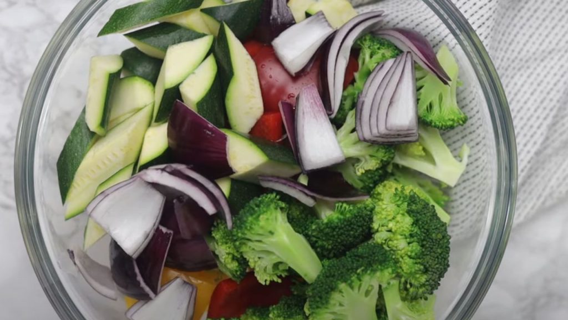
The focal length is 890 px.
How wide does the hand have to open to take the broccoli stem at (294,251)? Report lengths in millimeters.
15 mm

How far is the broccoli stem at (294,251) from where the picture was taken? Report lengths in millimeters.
431 mm

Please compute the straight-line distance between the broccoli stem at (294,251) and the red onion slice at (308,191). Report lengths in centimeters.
3.6 cm

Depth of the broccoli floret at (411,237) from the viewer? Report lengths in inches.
17.2 in

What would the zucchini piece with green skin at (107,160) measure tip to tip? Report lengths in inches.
2.9 in

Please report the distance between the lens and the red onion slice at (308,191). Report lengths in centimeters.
45.1 cm

